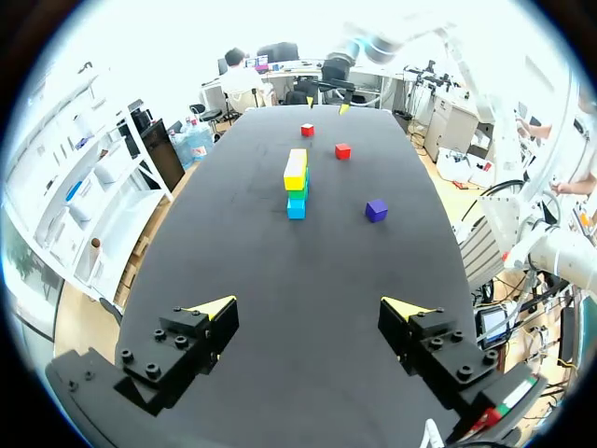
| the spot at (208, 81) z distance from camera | 211 cm |
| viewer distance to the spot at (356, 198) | 41 cm |
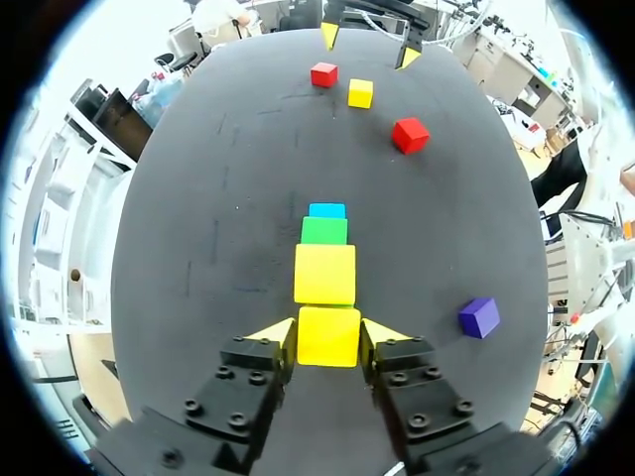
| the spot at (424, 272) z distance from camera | 19 cm |
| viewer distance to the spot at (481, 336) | 15 cm |
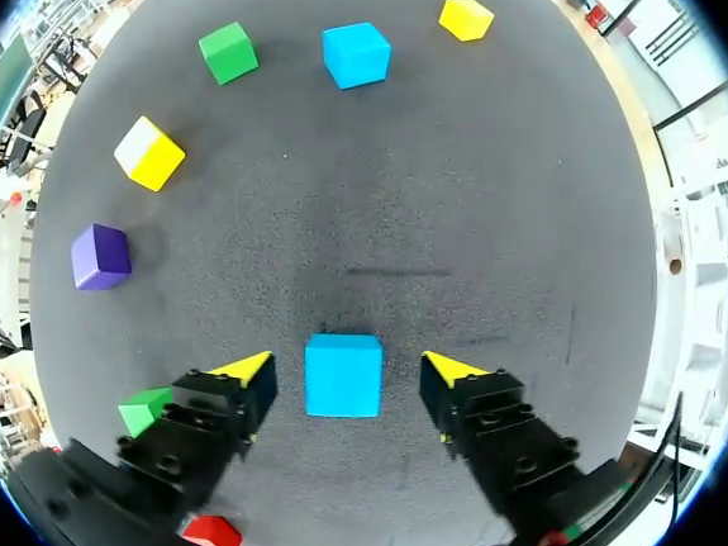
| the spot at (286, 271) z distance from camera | 13 cm |
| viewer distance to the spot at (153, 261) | 12 cm |
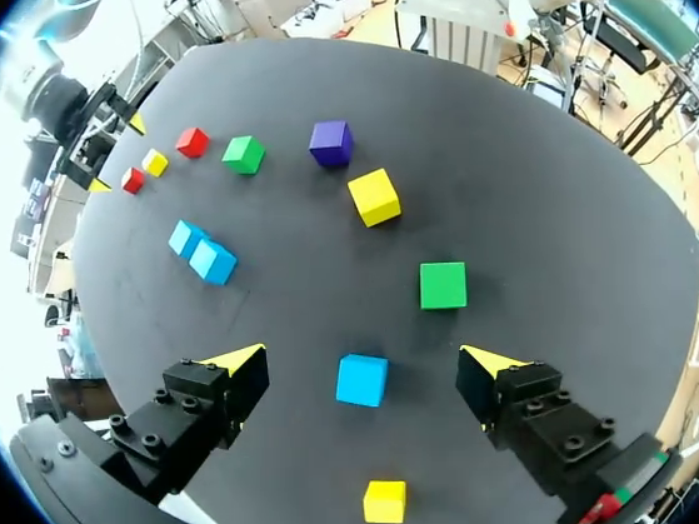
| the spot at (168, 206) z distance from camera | 30 cm |
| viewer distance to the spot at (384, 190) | 19 cm |
